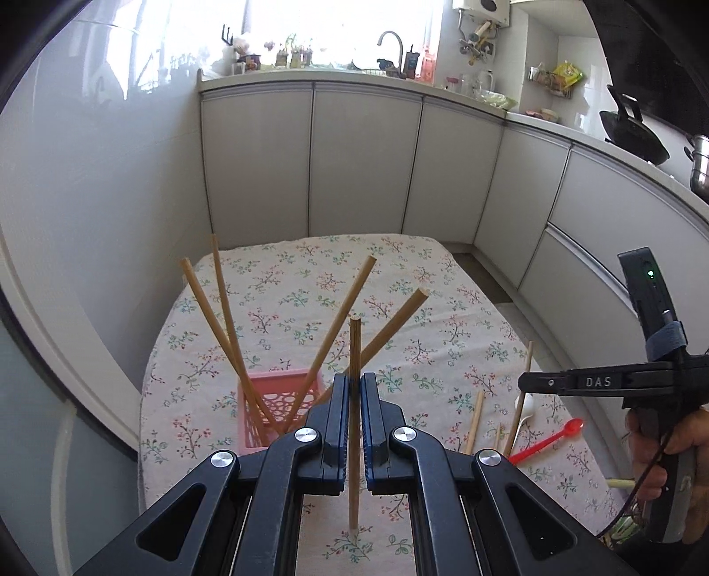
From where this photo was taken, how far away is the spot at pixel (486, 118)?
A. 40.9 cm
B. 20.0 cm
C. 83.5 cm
C.

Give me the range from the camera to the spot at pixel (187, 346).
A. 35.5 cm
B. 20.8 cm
A.

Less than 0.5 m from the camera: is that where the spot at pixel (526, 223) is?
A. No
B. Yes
A.

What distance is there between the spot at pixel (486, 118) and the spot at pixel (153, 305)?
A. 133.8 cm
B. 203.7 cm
A.

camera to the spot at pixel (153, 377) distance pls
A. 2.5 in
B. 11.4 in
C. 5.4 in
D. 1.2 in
B.

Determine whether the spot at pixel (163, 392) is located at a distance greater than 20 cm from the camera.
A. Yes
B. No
A.

